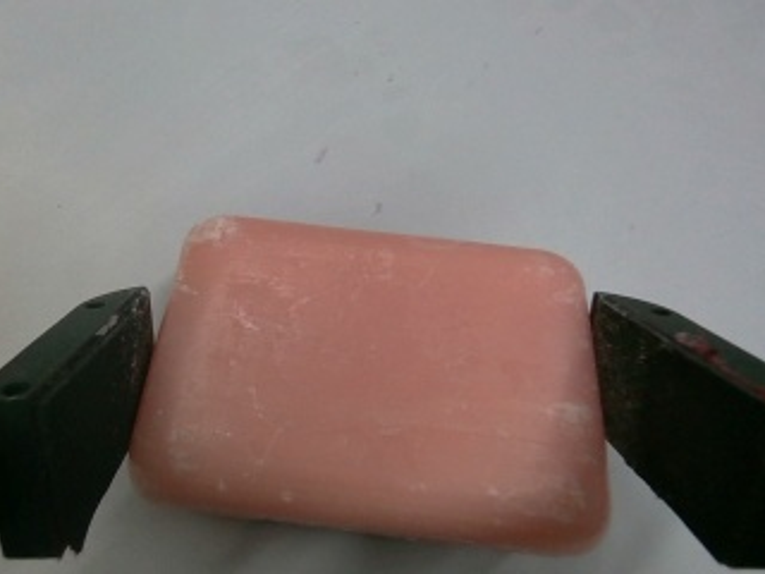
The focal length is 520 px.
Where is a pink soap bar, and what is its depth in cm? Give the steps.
Pixel: (369, 398)
Edges: (154, 357), (598, 408)
Apparent size = sqrt((598 - 154)**2 + (408 - 357)**2) = 447 px
Real size ~ 7.0 cm
Depth = focal length * real size / apparent size = 520 * 7.0 / 447 = 8.1 cm
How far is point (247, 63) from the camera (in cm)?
15.7
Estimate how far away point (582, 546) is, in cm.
7.3
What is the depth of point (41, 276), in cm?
12.3
